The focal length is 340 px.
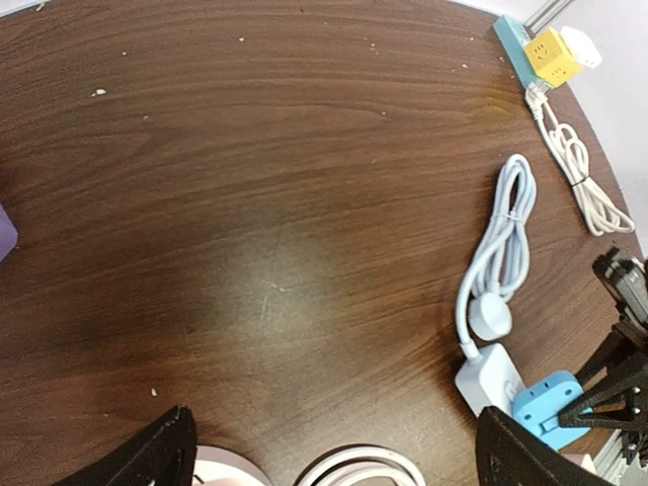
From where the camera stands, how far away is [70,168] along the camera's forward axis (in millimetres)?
196

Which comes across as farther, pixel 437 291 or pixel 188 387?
pixel 437 291

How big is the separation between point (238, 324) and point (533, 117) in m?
0.462

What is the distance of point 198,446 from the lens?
18.2 centimetres

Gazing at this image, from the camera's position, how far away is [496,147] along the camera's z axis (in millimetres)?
348

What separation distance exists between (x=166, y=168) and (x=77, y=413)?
0.594 feet

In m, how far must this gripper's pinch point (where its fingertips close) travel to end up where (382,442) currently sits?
0.159

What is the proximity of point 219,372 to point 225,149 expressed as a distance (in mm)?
160

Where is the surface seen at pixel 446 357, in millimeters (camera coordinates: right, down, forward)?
(92, 85, 257)

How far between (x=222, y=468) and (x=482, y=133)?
39.4 cm

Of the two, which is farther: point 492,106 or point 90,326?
point 492,106

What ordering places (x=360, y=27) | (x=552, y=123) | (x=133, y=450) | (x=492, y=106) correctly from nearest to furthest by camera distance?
1. (x=133, y=450)
2. (x=360, y=27)
3. (x=492, y=106)
4. (x=552, y=123)

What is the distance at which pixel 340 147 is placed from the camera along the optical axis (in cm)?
27.4

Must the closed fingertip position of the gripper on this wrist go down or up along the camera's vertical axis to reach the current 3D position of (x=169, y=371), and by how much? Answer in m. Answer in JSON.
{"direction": "down", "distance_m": 0.022}

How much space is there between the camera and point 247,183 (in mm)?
239

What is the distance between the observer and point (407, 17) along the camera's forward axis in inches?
14.50

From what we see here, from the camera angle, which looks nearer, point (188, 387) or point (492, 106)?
point (188, 387)

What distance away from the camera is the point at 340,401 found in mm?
221

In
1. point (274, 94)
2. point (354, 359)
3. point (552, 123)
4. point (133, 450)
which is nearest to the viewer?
point (133, 450)

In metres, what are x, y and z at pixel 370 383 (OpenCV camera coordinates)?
(0.027, 0.093, 0.231)

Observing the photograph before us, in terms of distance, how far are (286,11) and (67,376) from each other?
386 mm

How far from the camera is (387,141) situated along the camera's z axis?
0.960 feet

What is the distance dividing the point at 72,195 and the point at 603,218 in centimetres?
59.0

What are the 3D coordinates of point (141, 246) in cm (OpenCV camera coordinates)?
(-12.8, -0.4, 20.3)

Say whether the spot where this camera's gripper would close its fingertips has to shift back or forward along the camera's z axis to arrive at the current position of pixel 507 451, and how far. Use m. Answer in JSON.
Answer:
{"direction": "back", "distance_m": 0.022}

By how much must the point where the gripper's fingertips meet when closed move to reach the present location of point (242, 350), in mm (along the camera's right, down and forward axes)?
(-59, 10, 116)

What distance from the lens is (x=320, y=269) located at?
241mm
